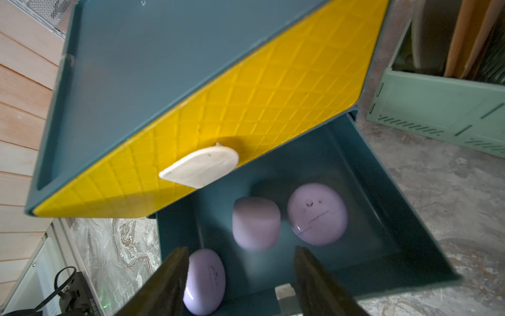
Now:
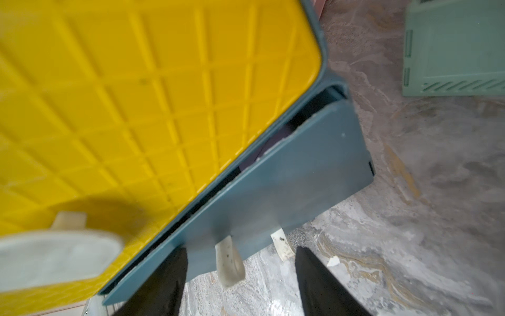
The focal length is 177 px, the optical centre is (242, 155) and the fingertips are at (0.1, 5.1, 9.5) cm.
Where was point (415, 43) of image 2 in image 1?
[383, 91]
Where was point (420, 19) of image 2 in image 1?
[389, 79]
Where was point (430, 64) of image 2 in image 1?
[386, 105]
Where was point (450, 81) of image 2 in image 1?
[393, 118]
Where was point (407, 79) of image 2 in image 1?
[371, 110]
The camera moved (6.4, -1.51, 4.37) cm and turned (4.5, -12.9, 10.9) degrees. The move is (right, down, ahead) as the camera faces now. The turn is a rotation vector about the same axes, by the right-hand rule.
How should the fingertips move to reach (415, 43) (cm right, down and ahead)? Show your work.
In image 1: (383, 91)
Lens distortion: small, but non-square pixels can throw off triangulation
Estimated depth ~ 11.4 cm
Right of the camera ~ 11.2 cm
Down from the camera ~ -6.8 cm
From the fingertips = (right, down, depth) - fingertips = (11.2, -6.8, 11.4) - (0.1, 5.1, 9.5) = (11.1, -11.9, 1.9) cm
Between the fingers? no
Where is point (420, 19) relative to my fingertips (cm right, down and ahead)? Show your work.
In image 1: (389, 79)
Lens distortion: small
Without the rotation = (389, 79) rotated by (-4.5, 12.9, -10.9) degrees = (442, 43)
Disparity in y = 43 - 19 = 24 px
Pixels from centre = 43 - 155 = -112 px
Depth = (focal length * move down - pixels from centre * move ahead) / disparity = (177 * (-1.51) - (-112) * 4.37) / 24 = (-267.27 - (-489.44)) / 24 = 222.17 / 24 = 9.3 cm
Right of the camera ~ 9.5 cm
Down from the camera ~ -6.7 cm
From the fingertips = (right, down, depth) - fingertips = (9.5, -6.7, 9.3) - (0.1, 5.1, 9.5) = (9.4, -11.8, -0.2) cm
Between the fingers? no
